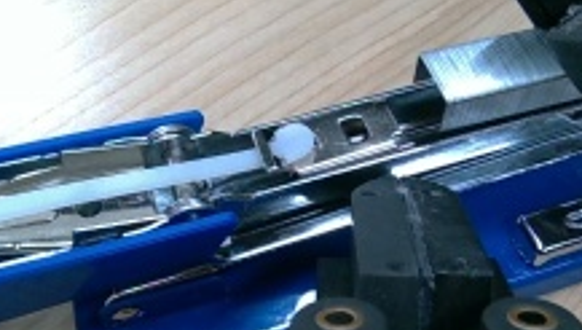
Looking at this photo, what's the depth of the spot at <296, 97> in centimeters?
It's roughly 15.6 cm from the lens.
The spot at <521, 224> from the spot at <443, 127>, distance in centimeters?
I'd say 2.6 cm.
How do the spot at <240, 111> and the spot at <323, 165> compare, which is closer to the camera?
The spot at <323, 165> is nearer the lens.
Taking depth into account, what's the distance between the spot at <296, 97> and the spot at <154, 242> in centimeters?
7.6 cm
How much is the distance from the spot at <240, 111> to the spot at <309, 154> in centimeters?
5.6 cm
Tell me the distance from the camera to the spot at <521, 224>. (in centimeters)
I'd estimate 11.2 cm.
